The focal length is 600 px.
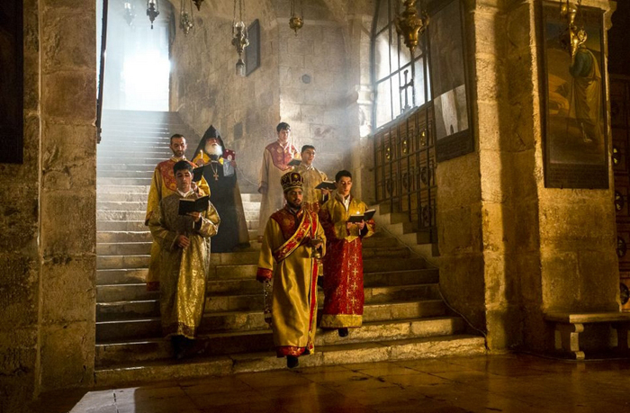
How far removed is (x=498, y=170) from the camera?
641cm

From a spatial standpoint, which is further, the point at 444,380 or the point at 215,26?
the point at 215,26

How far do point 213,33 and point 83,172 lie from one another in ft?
31.4

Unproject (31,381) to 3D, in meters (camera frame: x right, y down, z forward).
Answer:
(-2.18, 1.34, 4.64)

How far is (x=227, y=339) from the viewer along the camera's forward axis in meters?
5.73

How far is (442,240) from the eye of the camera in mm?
7020

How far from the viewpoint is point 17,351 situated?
4633mm

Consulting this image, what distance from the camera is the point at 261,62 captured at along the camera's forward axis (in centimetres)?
1142

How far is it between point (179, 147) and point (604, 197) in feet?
15.2

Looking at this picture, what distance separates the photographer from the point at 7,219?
4684 mm

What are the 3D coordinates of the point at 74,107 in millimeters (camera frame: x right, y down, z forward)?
(-2061, -848, 5172)

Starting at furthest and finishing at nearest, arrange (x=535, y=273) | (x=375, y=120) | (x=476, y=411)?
(x=375, y=120) > (x=535, y=273) > (x=476, y=411)

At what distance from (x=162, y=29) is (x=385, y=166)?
531 inches

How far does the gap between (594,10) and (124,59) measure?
19.7 m

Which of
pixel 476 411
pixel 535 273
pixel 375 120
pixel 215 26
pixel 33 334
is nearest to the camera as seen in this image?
pixel 476 411

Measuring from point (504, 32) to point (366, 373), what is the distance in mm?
3928

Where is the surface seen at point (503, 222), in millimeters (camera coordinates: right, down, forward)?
(2001, 172, 6410)

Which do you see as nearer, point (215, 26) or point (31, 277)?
point (31, 277)

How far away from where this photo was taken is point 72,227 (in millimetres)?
5086

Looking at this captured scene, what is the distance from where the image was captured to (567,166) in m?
6.20

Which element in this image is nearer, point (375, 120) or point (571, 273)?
point (571, 273)

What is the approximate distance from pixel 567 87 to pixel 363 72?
4.74 m

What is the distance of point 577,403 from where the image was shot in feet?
13.2
